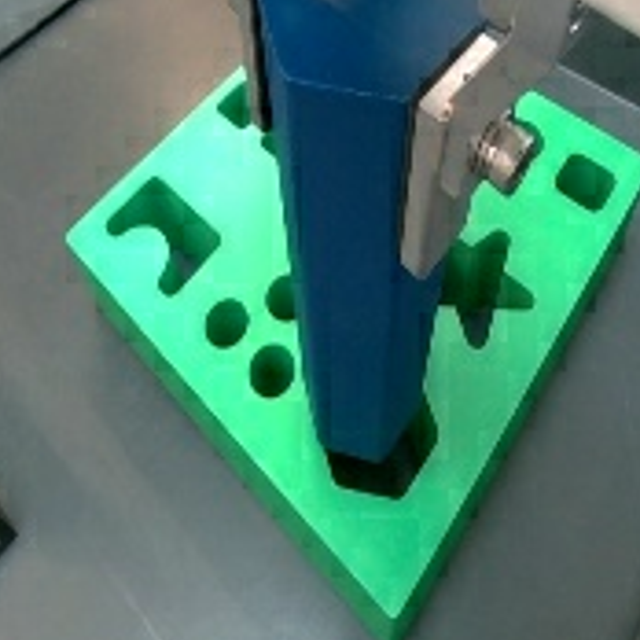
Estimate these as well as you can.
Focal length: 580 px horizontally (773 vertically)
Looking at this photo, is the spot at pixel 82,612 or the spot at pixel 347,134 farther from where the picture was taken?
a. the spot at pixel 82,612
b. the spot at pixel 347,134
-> a
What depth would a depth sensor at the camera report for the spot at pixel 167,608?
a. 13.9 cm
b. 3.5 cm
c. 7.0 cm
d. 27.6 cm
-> d
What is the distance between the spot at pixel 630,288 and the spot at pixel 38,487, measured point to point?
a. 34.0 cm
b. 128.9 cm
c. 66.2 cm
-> a
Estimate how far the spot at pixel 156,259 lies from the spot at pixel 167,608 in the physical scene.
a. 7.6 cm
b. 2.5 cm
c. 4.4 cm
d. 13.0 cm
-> d
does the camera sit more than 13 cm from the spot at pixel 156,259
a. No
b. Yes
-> b
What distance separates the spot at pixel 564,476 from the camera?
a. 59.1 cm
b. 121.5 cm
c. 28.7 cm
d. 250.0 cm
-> c
